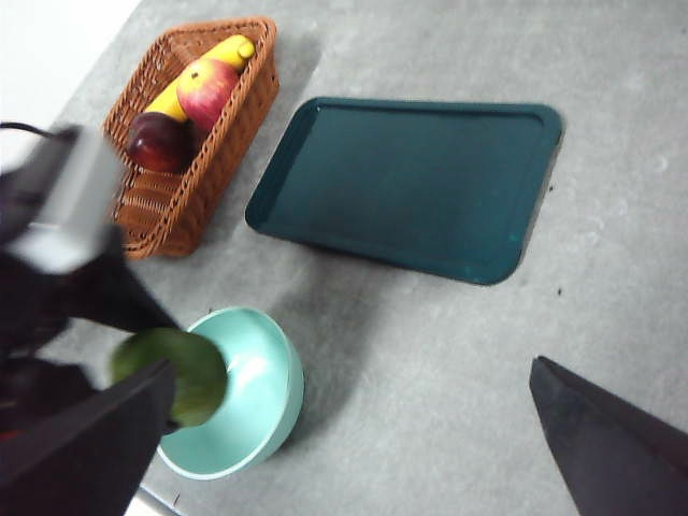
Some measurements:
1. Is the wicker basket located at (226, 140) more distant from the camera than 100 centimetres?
no
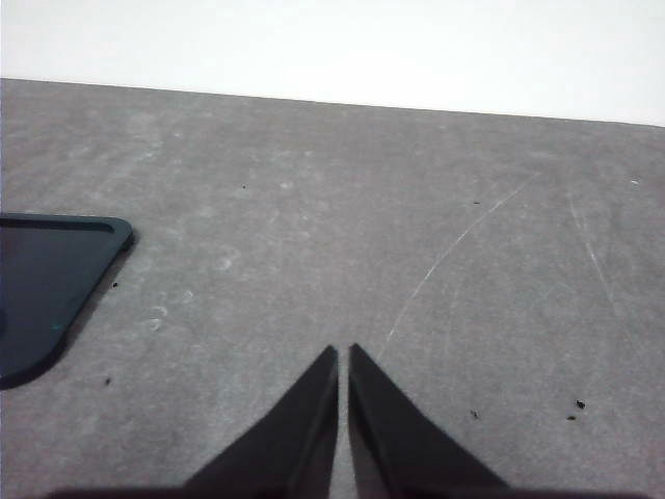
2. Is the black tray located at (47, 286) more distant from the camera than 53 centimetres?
no
